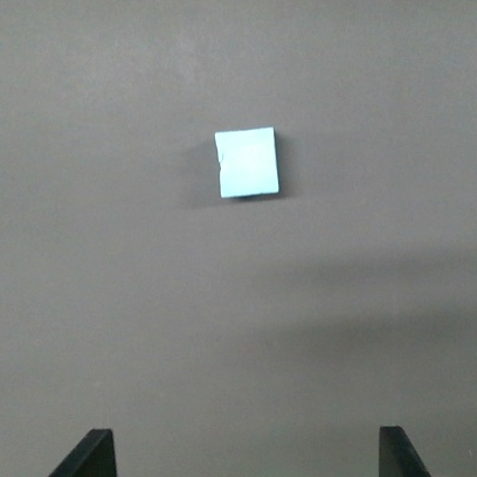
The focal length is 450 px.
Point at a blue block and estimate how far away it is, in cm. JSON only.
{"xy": [248, 174], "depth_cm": 45.6}
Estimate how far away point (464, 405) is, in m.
0.586
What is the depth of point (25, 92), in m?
0.476
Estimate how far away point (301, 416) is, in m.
0.588
